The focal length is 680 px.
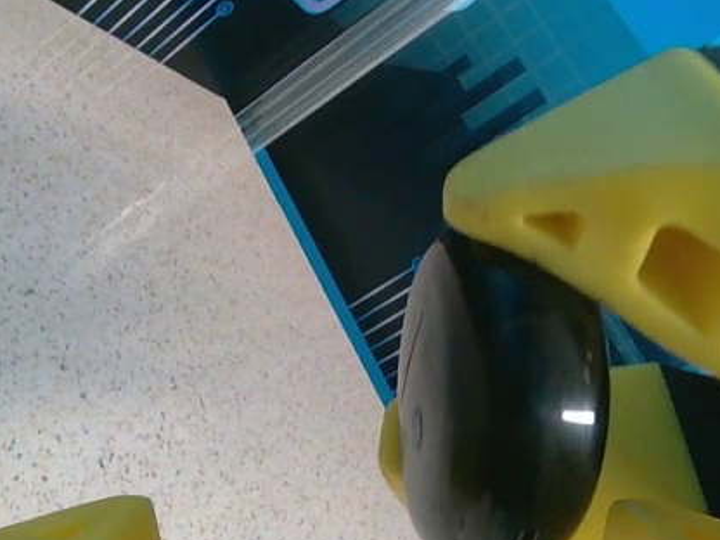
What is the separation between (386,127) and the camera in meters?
0.787

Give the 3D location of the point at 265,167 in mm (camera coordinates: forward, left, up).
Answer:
(818, 113, 124)

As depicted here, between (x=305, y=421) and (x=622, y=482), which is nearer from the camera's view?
(x=622, y=482)

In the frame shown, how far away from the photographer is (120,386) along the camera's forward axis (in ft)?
1.206

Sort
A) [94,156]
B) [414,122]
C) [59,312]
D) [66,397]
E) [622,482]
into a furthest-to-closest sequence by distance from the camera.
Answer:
[414,122] → [94,156] → [59,312] → [66,397] → [622,482]

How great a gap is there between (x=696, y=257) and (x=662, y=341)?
10 millimetres

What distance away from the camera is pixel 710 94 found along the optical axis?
76 mm

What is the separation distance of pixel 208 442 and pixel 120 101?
0.305 m

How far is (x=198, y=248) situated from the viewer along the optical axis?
0.531 m

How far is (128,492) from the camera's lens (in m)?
0.330

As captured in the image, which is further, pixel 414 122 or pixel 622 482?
pixel 414 122

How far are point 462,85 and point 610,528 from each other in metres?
0.713

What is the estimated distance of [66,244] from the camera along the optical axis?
396 mm

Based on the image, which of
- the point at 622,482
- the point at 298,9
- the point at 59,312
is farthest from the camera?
the point at 298,9

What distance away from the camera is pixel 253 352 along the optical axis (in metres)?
0.517

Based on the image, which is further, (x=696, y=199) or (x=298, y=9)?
(x=298, y=9)

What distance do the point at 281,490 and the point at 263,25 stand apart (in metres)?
0.479

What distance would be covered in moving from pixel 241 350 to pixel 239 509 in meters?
0.135

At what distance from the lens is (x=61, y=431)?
0.316 meters

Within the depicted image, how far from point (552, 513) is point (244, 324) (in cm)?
46.7

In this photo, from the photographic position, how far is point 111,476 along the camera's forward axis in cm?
32.6

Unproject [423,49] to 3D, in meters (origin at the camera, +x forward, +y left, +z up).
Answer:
(0.777, -0.073, 0.253)

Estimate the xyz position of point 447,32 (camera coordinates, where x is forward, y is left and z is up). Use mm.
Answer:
(768, -99, 270)
